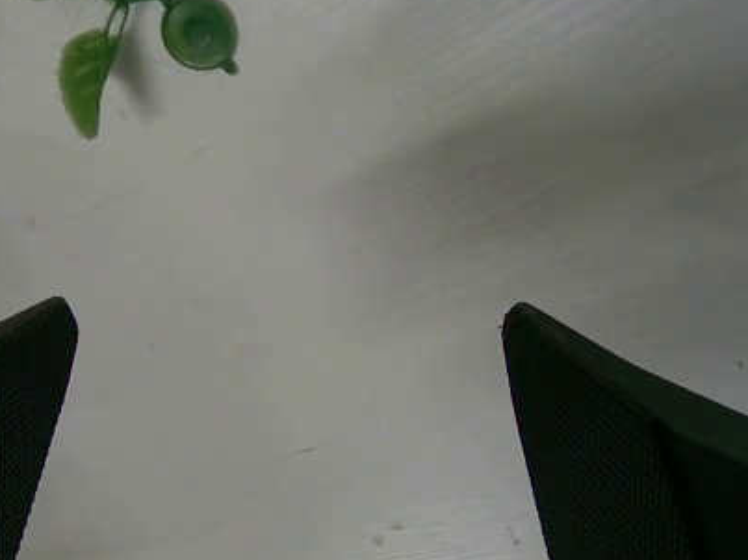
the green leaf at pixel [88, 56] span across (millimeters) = 14
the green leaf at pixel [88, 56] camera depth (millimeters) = 225
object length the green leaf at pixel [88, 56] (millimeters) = 29
